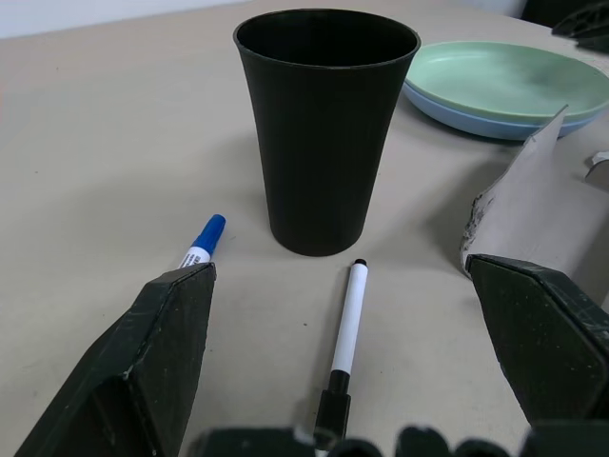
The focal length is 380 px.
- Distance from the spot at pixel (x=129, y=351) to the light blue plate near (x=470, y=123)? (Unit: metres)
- approx. 0.314 metres
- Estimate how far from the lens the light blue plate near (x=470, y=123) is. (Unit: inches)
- approx. 12.1 inches
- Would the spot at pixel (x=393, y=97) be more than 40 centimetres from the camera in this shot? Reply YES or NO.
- NO
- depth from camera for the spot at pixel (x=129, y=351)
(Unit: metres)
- approx. 0.061 metres
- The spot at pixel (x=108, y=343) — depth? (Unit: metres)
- approx. 0.063 metres
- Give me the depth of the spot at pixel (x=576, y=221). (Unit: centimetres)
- approx. 25.1 centimetres
